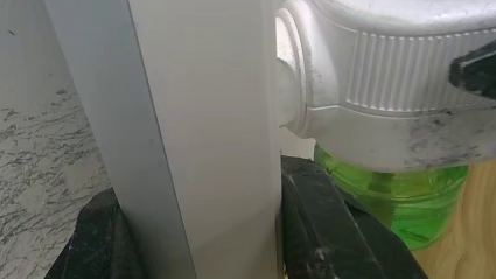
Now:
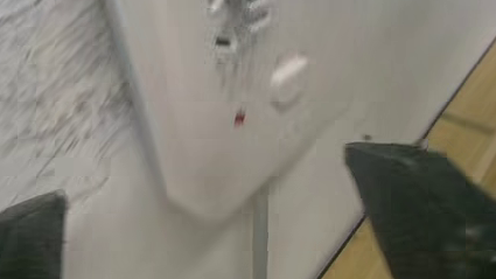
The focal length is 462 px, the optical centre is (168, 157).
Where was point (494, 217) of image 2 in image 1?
on the gripper
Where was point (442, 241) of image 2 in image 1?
on the gripper
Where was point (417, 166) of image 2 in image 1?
on the gripper
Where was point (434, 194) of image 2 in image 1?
on the gripper
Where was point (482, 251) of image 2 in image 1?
on the gripper
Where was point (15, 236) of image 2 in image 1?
on the gripper
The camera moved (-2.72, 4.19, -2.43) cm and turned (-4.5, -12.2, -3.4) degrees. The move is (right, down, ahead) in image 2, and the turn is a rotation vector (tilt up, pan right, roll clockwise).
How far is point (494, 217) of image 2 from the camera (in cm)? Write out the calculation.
Match in image 1: it moves with the camera, so can't triangulate
Depth ≈ 6.9 cm
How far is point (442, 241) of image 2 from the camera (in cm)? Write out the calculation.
Match in image 1: it moves with the camera, so can't triangulate
Depth ≈ 7.1 cm
